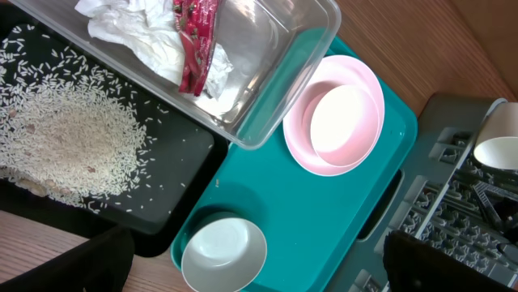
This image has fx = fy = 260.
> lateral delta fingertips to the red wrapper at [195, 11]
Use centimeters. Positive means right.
-7.0
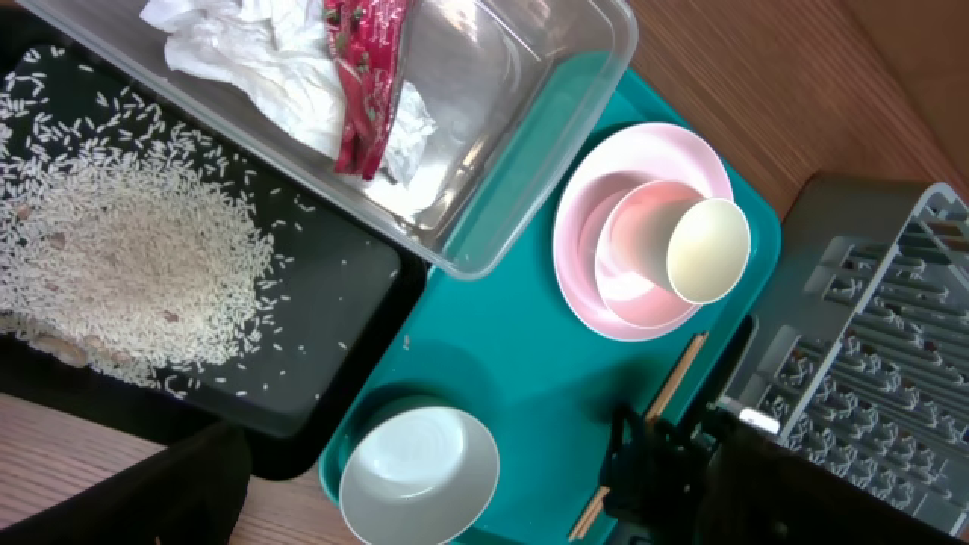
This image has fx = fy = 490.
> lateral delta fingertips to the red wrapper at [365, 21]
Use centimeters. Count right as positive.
-6.9
